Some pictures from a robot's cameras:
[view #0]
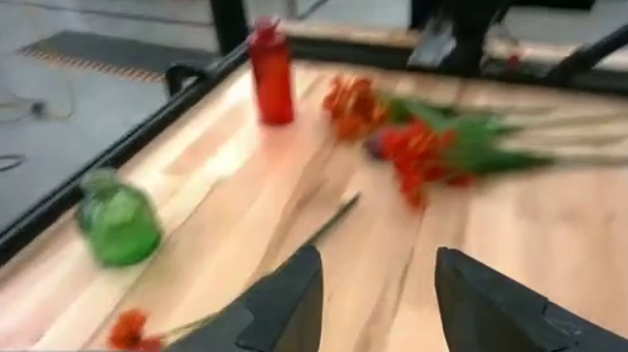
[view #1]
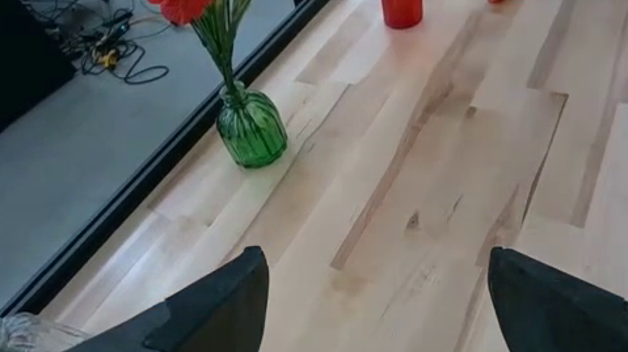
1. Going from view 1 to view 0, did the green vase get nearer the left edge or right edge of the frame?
Left edge.
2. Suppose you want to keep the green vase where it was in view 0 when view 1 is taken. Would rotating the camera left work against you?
Yes.
